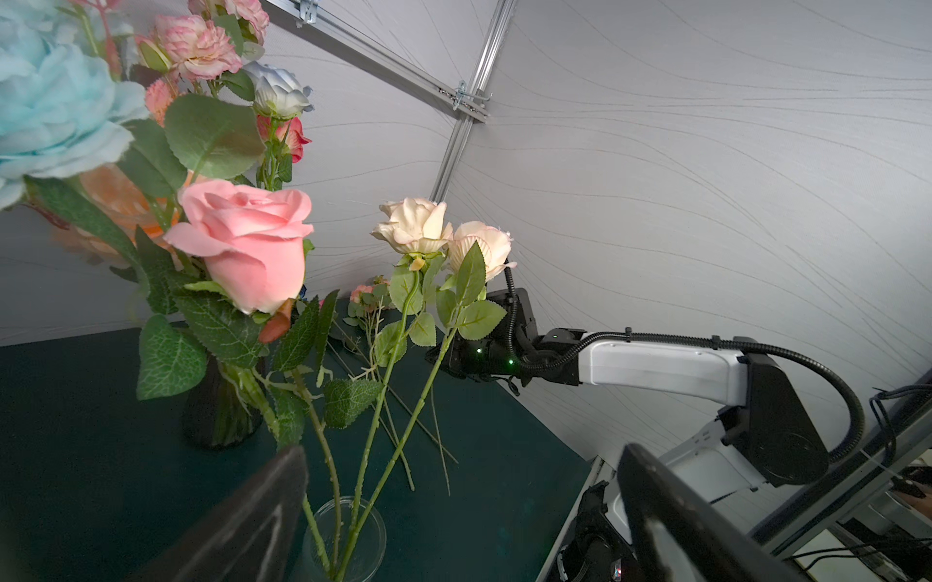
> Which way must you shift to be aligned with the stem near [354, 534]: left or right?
left
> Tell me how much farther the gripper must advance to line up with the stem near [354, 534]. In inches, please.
4 in
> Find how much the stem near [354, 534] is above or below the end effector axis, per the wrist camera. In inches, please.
8 in down
